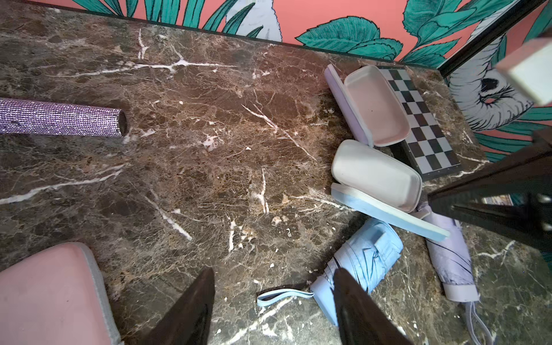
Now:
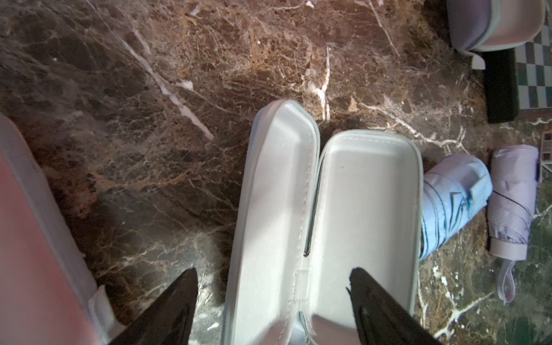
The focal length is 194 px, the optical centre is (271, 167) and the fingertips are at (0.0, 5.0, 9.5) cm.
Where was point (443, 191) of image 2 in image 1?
[357, 248]
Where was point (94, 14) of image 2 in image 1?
[132, 187]
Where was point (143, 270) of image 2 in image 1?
[147, 333]
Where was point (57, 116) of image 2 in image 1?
[110, 242]
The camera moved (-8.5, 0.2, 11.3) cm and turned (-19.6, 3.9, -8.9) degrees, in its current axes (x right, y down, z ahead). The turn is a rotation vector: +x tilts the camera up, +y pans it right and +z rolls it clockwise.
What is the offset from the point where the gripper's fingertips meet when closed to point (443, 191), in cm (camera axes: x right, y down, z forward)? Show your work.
Same point in image 1: (357, 248)
Lens distortion: small
With the camera's turn undone = (357, 248) rotated by (19.6, -3.9, 8.9) degrees = (328, 186)
Parallax in x = 328 - 443 = -115 px
Pixels from centre = 328 - 271 = 57 px
Depth = (focal length × move right - pixels from centre × move ahead) / parallax = (194 × (-8.5) - 57 × 11.3) / (-115) = (-1649 - 644.1) / (-115) = -2293.1 / (-115) = 19.9 cm
Right of the camera ≈ 17.7 cm
Down from the camera ≈ 2.3 cm
From the fingertips = (right, down, depth) - fingertips = (17.7, 2.3, 19.9) - (0.0, 5.0, 9.5) = (17.7, -2.7, 10.4) cm
Is that point where the fingertips would close? no
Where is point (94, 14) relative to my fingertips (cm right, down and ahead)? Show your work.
Same point in image 1: (132, 187)
Lens distortion: small, but non-square pixels can throw off triangulation
Estimated depth ≈ 12.7 cm
Right of the camera ≈ -11.6 cm
Down from the camera ≈ -9.4 cm
From the fingertips = (right, down, depth) - fingertips = (-11.6, -9.4, 12.7) - (0.0, 5.0, 9.5) = (-11.6, -14.4, 3.2) cm
Is that point where the fingertips would close? no
